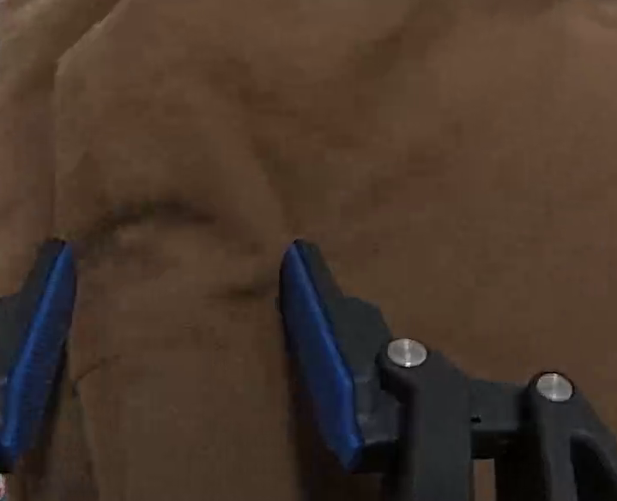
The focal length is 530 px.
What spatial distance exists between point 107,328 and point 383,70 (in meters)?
0.089

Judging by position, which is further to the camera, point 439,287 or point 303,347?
point 439,287

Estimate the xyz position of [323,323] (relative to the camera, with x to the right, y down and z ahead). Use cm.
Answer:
(0.3, 1.3, 9.3)

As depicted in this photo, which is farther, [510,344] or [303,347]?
[510,344]

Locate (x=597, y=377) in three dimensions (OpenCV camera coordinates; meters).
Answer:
(0.082, 0.039, 0.128)

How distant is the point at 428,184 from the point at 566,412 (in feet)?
0.233

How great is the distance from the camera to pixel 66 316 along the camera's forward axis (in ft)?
0.313

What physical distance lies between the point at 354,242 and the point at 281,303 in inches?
0.98

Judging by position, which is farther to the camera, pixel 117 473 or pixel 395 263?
pixel 395 263

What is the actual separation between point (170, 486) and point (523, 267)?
0.098 meters

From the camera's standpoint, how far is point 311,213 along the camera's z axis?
0.120 metres

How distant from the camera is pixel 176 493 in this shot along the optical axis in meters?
0.091

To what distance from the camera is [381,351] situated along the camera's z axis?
0.280 ft

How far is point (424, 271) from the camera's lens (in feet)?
0.412

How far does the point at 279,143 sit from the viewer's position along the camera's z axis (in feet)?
0.382

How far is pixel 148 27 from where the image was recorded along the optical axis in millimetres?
102

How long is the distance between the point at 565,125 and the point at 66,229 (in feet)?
0.461

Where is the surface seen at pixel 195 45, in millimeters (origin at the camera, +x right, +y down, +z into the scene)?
(-24, -44, 106)

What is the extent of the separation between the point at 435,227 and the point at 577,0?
0.374 feet

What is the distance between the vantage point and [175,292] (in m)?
0.101

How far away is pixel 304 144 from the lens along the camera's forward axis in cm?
11.9
